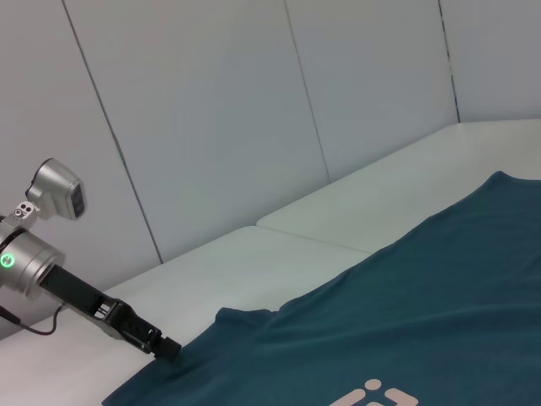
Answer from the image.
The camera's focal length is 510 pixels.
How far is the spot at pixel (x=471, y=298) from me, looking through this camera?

Approximately 51.2 cm

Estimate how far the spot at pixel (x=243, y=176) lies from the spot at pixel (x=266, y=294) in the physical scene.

Approximately 37.1 cm

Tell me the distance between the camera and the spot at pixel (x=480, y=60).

Approximately 112.9 cm

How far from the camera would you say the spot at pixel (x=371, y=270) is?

Approximately 62.9 cm

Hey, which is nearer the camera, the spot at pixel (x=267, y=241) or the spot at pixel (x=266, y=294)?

The spot at pixel (x=266, y=294)

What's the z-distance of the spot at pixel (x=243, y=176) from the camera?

Approximately 98.1 cm

